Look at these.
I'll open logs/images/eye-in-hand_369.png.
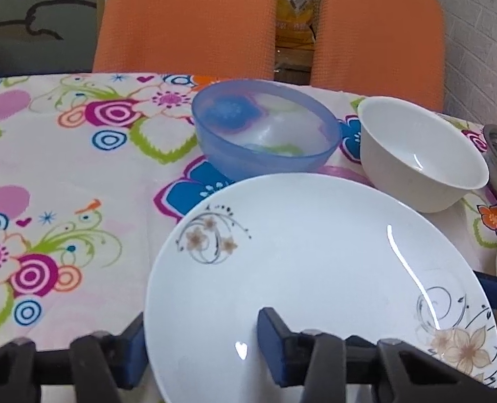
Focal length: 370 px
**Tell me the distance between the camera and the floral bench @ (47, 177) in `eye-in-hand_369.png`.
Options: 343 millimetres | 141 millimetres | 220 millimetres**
220 millimetres

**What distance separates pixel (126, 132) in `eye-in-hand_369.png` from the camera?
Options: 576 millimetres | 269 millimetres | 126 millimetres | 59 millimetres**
269 millimetres

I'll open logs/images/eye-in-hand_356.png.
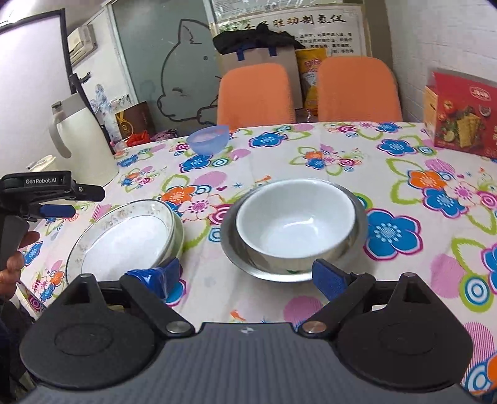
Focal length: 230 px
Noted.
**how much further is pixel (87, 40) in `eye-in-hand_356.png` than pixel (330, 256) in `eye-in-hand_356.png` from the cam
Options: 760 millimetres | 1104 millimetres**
1104 millimetres

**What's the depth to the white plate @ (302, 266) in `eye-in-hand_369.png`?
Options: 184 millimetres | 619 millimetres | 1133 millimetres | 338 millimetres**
184 millimetres

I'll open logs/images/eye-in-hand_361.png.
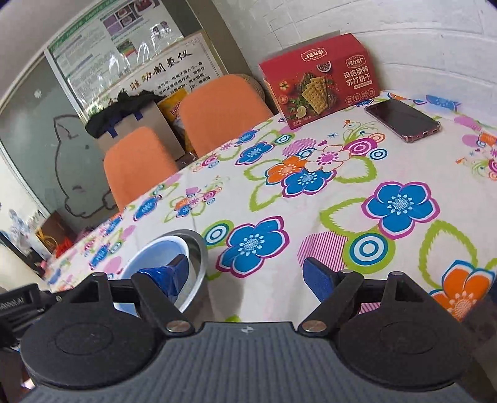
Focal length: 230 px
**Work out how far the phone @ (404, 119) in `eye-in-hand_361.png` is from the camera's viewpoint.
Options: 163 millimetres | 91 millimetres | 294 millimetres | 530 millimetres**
294 millimetres

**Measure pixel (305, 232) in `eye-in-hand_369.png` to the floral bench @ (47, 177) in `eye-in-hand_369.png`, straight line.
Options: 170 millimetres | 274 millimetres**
170 millimetres

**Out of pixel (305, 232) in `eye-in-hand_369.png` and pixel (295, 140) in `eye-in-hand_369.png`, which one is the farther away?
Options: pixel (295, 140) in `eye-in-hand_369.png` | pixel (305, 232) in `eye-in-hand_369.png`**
pixel (295, 140) in `eye-in-hand_369.png`

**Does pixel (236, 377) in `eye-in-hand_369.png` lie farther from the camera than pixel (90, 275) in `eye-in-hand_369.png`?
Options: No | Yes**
No

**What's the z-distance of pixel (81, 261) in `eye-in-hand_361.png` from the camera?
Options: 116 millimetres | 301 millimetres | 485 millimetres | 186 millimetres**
485 millimetres

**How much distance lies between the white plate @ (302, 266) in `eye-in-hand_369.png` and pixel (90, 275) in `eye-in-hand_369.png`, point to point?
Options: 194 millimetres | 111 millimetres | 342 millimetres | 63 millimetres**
111 millimetres

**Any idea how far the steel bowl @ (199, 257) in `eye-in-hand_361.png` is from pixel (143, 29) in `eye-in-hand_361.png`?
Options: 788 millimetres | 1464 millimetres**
1464 millimetres

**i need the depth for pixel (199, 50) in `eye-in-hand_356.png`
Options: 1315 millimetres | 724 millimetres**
1315 millimetres

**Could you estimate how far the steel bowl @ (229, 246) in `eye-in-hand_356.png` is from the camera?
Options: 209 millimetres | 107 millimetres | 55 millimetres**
209 millimetres

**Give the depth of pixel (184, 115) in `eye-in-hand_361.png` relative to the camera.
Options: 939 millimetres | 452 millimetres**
939 millimetres

